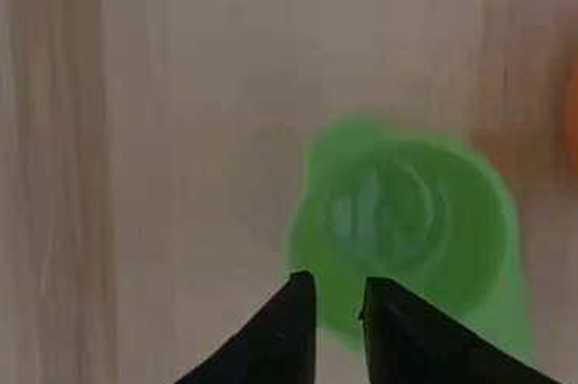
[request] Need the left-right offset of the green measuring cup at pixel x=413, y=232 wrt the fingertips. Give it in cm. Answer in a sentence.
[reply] The side-to-side move that centers the gripper on the green measuring cup at pixel x=413, y=232 is 2.3 cm to the right.
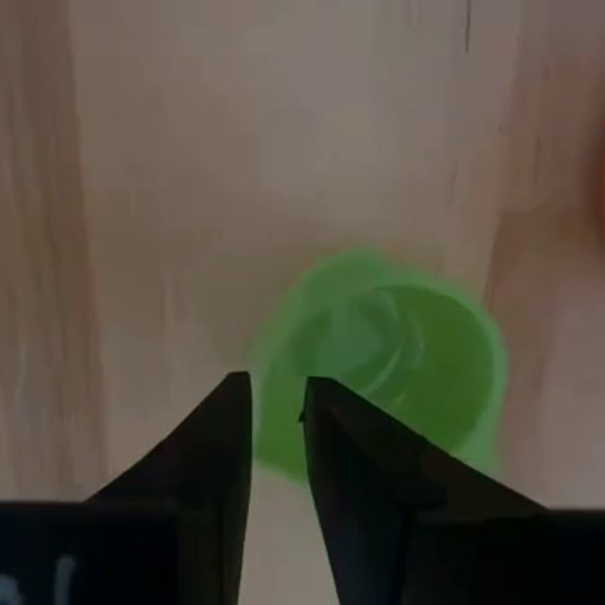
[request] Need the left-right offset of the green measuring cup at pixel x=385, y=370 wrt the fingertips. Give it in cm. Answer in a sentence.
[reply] The side-to-side move that centers the gripper on the green measuring cup at pixel x=385, y=370 is 3.1 cm to the right.
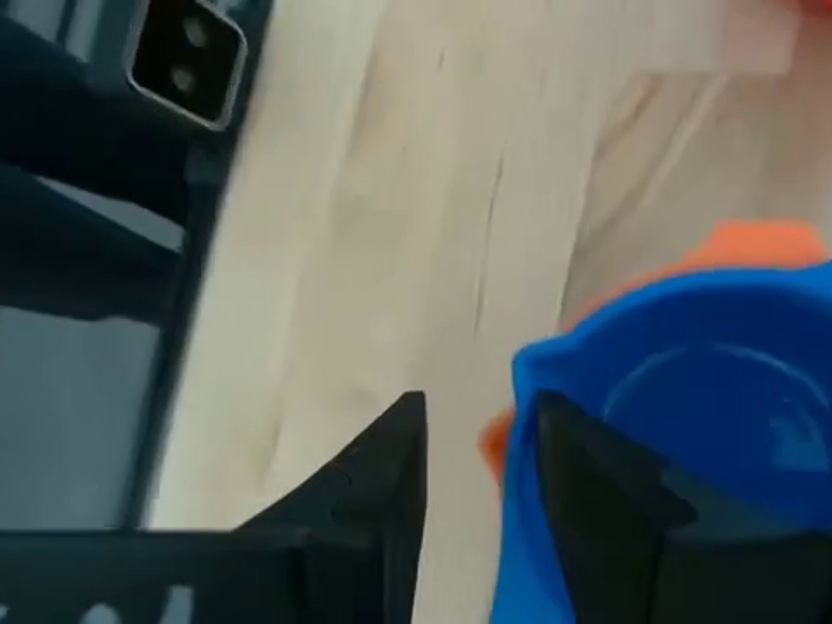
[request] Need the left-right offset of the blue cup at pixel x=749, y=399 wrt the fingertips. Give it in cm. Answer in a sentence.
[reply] The side-to-side move that centers the gripper on the blue cup at pixel x=749, y=399 is 6.1 cm to the right.
